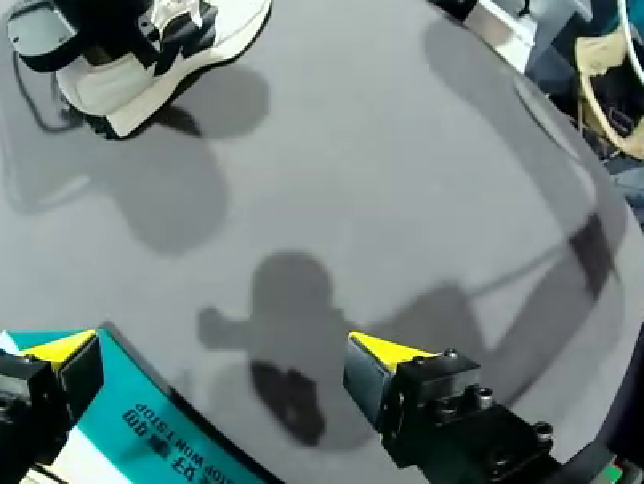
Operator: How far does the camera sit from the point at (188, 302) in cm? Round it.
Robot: 28 cm
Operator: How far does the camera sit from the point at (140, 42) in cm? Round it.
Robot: 20 cm
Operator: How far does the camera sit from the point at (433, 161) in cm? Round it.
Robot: 35 cm
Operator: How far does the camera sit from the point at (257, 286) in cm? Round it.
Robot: 30 cm
